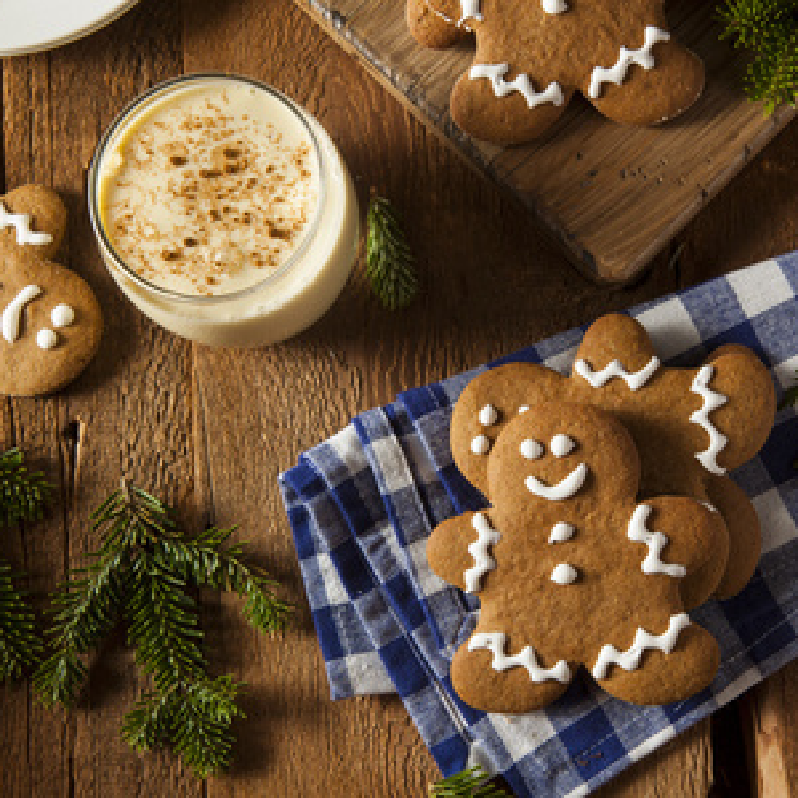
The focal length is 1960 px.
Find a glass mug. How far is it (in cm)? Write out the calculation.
Location: (224, 211)
Edge pixels: (131, 105), (317, 317)
Span in the image = sqrt((317 - 131)^2 + (317 - 105)^2) = 282 px
Actual span ≈ 8.2 cm
Depth = focal length * actual span / span in the image = 1960 * 8.2 / 282 = 57.0 cm
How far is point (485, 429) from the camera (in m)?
0.567
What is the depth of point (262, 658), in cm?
60.0
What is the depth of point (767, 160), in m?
0.610
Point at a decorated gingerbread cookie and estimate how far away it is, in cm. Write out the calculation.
Location: (653, 413)
Edge pixels: (472, 381), (759, 448)
Span in the image = sqrt((759 - 472)^2 + (448 - 381)^2) = 295 px
Actual span ≈ 8.5 cm
Depth = focal length * actual span / span in the image = 1960 * 8.5 / 295 = 56.5 cm
